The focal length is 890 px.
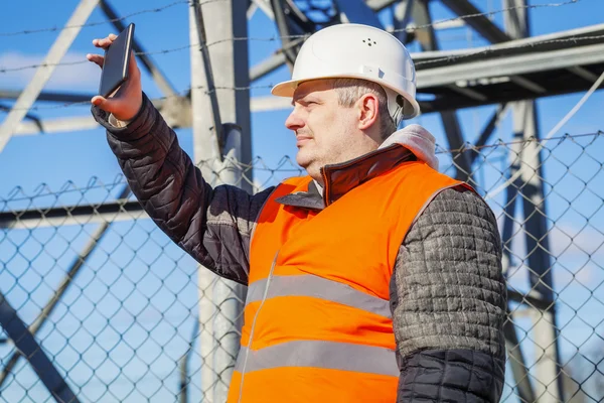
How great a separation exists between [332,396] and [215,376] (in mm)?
1830

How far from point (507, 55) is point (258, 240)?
15.4 ft

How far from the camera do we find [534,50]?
670 centimetres

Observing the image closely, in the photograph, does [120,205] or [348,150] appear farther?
[120,205]

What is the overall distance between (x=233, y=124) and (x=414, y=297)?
92.3 inches

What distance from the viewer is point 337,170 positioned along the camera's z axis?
7.71ft

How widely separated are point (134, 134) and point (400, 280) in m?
0.96

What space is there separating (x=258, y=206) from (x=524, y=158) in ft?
16.6

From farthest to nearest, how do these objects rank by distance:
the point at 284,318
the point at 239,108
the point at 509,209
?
the point at 509,209 > the point at 239,108 > the point at 284,318

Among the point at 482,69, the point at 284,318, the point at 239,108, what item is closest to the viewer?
the point at 284,318

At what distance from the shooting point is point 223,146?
4109 millimetres

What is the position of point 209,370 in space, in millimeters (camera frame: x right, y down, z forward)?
(-420, 768, 4055)

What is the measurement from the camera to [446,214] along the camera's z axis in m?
2.12

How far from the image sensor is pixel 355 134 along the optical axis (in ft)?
8.14

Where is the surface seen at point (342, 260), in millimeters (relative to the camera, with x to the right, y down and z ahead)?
(101, 146, 2203)

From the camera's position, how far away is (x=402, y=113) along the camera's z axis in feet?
9.00

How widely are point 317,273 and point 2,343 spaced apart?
4.44 m

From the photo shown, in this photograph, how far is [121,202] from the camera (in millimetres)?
4711

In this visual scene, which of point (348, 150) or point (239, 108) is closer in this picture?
point (348, 150)

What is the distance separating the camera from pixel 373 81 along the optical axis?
100 inches

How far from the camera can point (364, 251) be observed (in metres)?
2.18

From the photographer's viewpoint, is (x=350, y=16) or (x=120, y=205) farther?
(x=350, y=16)

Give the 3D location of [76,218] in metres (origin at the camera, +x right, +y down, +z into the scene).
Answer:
(-1.25, 0.09, 4.93)
